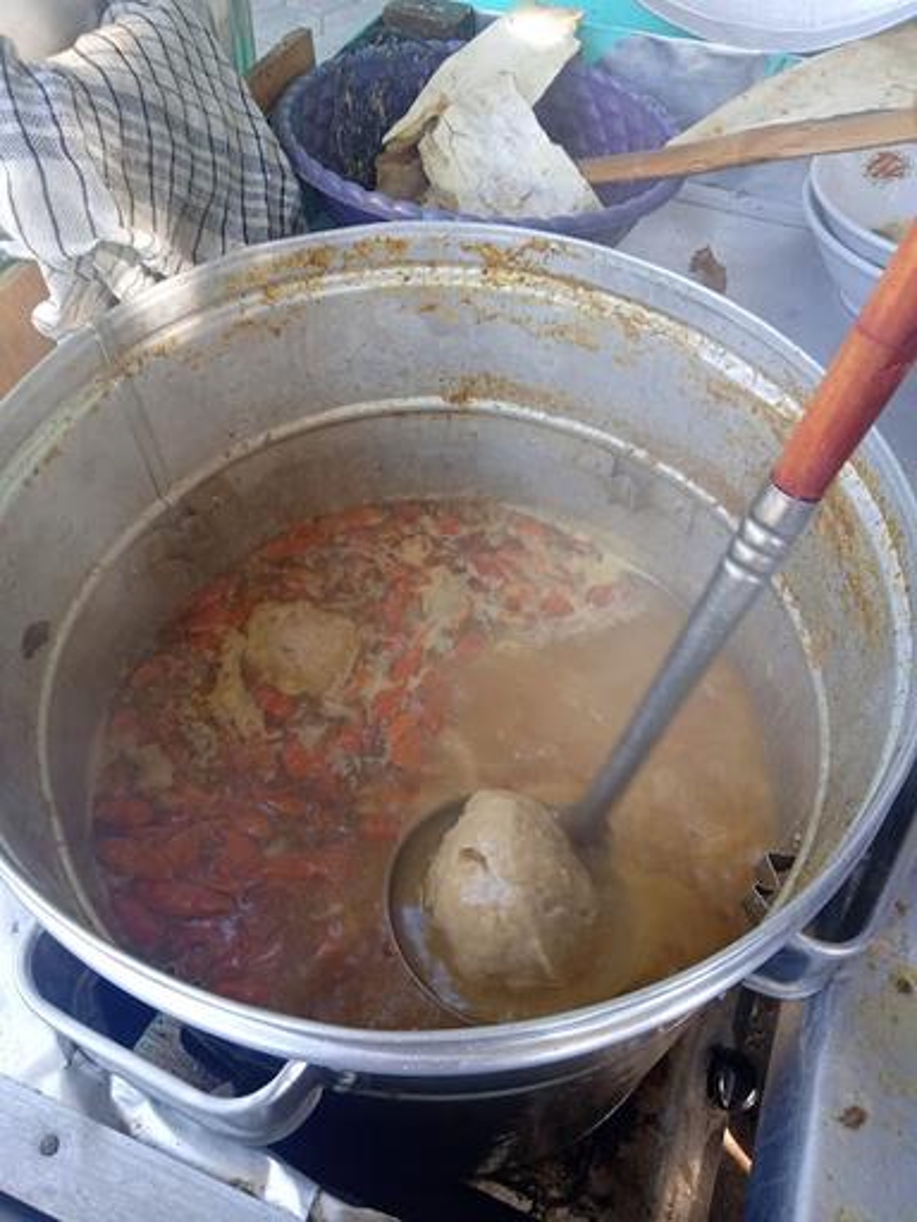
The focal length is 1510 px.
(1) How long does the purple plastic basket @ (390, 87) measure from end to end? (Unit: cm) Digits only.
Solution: 24.1
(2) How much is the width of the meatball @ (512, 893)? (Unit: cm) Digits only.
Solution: 7.5
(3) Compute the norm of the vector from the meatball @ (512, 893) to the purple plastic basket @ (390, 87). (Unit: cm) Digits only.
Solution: 53.6
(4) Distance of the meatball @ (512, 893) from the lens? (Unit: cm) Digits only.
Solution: 67.8
